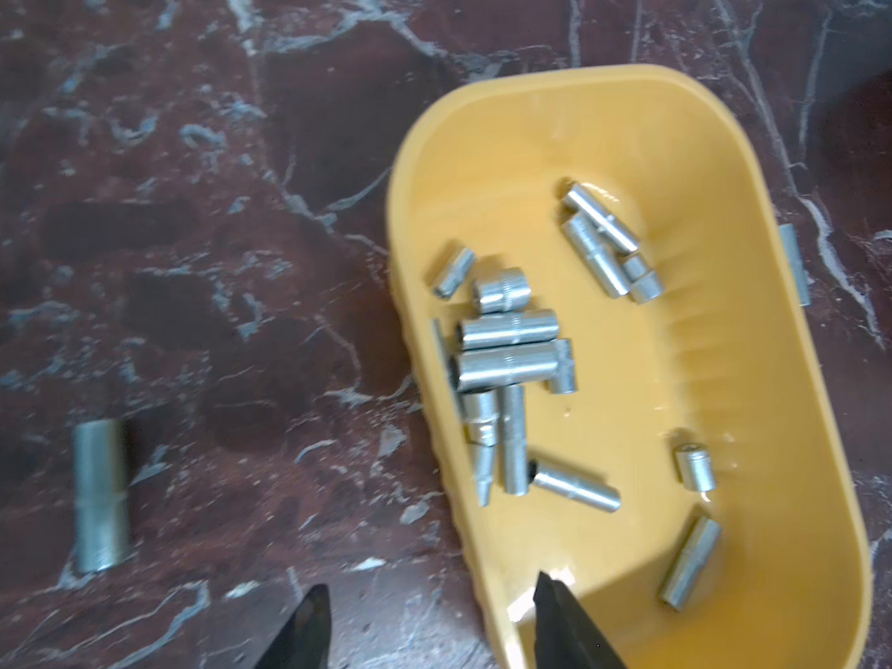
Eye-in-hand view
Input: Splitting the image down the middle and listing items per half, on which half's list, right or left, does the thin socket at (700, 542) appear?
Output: right
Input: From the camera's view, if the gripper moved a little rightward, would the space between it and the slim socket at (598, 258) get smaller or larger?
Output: smaller
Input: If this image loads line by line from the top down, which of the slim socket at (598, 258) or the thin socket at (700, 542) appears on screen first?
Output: the slim socket
